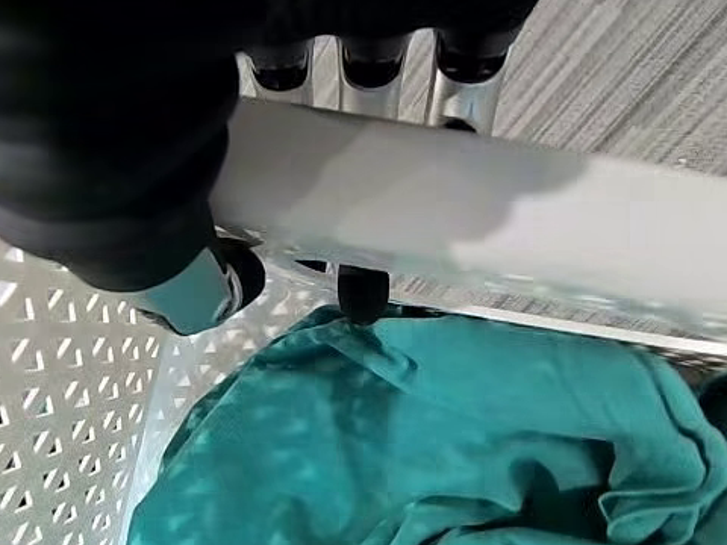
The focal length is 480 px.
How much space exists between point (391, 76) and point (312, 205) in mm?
47

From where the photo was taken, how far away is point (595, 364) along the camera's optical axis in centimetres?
15.0

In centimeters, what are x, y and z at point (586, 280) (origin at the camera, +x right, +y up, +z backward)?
(3.7, -0.2, -8.3)

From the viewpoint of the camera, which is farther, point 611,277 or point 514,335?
point 514,335

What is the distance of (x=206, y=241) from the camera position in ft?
0.269

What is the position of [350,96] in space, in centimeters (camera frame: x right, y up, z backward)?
(-0.3, 4.2, -11.7)

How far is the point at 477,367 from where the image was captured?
0.157 m

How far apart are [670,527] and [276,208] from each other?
0.134m

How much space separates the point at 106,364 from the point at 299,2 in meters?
0.142

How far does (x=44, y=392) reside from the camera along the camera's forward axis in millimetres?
137

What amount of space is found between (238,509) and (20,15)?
14.4 cm

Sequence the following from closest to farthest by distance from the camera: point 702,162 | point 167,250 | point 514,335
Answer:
point 167,250, point 514,335, point 702,162

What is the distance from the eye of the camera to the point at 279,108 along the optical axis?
88 millimetres

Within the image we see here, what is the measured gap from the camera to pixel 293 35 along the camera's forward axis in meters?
0.080

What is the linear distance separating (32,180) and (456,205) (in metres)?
0.062

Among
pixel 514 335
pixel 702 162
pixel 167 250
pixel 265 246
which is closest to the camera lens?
pixel 167 250

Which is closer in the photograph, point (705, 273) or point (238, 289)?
point (705, 273)

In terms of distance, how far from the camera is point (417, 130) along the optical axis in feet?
0.276

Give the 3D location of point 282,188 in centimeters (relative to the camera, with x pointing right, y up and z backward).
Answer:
(-1.5, 1.5, -8.6)

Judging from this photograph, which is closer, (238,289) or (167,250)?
(167,250)

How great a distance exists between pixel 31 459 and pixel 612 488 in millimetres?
173

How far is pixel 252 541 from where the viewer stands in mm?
142

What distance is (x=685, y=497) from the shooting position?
13.2cm
